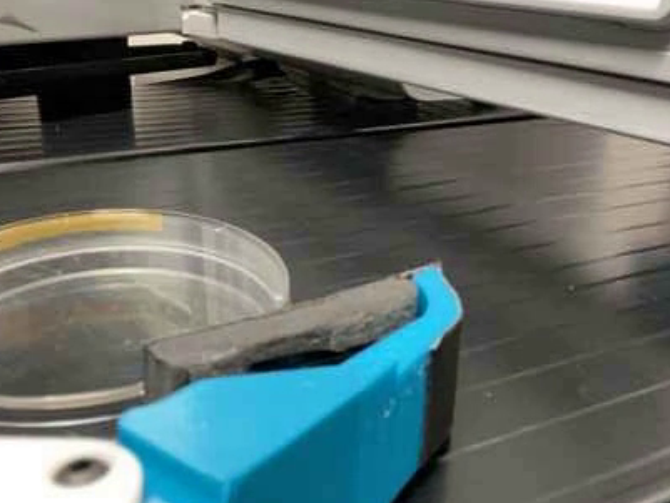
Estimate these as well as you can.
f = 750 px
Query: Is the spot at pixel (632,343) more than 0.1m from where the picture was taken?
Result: yes
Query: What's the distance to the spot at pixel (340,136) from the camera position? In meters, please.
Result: 0.403m
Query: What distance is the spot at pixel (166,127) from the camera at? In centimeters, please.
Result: 40.2cm
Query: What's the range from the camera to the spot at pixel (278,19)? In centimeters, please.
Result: 42.0cm
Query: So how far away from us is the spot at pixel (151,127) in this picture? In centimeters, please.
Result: 40.1cm
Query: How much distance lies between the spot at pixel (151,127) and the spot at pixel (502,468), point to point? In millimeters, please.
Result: 295mm
